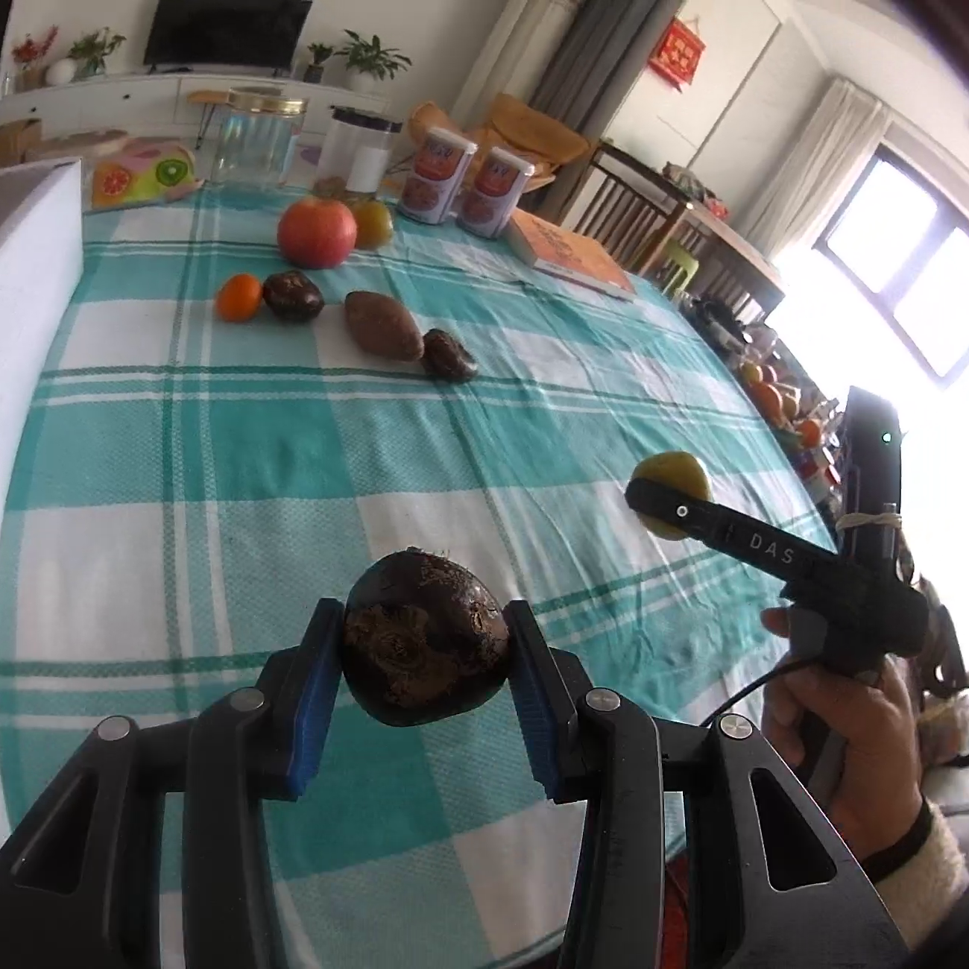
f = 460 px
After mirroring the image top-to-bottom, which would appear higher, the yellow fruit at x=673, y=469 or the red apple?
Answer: the yellow fruit
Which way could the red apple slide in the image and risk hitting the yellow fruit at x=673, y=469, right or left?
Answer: right
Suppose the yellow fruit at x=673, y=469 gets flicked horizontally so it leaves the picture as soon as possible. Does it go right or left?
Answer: right
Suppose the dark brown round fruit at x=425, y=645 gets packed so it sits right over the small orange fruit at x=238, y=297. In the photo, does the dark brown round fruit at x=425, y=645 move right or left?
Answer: left
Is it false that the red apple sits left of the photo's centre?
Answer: no
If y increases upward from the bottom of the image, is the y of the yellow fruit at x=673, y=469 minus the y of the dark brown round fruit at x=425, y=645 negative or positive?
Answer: positive
